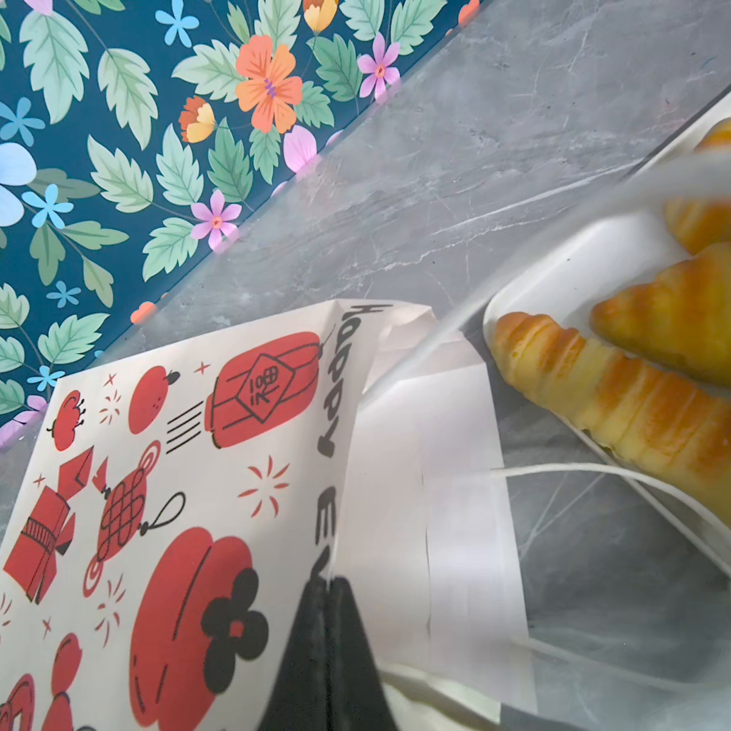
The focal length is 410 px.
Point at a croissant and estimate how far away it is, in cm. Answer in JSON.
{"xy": [709, 448], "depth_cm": 19.2}
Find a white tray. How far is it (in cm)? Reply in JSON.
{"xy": [619, 252], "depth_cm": 28.0}
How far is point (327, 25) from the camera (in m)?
0.41
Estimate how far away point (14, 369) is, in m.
0.44
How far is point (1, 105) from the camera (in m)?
0.32
